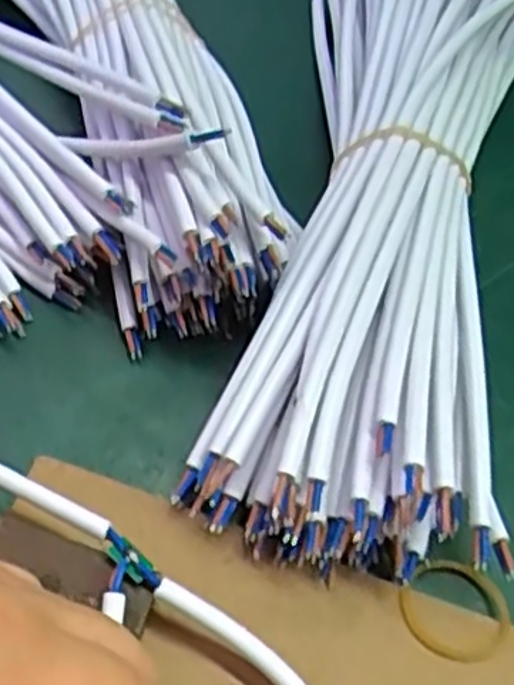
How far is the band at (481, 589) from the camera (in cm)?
25.8
